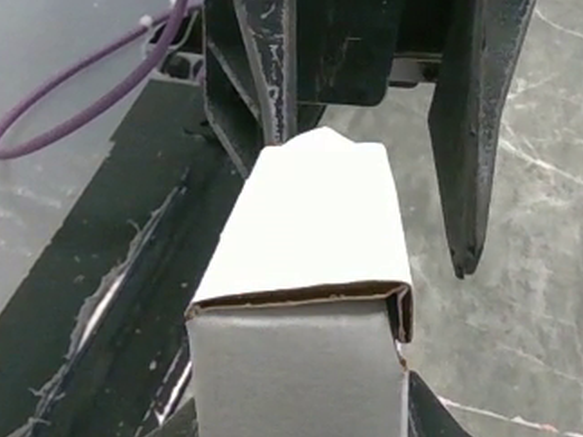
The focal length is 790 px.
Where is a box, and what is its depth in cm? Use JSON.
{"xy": [302, 297], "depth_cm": 8.9}
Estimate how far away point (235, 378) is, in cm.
9.2
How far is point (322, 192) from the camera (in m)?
0.125
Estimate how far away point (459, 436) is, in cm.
10.6
